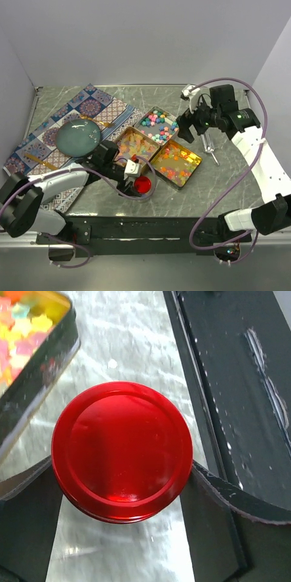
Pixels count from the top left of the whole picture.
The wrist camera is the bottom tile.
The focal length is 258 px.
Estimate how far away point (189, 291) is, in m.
0.300
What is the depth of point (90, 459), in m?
0.110
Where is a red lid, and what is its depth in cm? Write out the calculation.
Position in the image: (122, 450)
Endpoints: (121, 381), (121, 523)
Apparent size = 523 - 381 = 142 px
Physical size ≈ 6.2 cm
Distance = focal length · physical size / apparent size = 258 · 6.2 / 142 = 11.3 cm
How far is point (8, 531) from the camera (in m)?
0.079
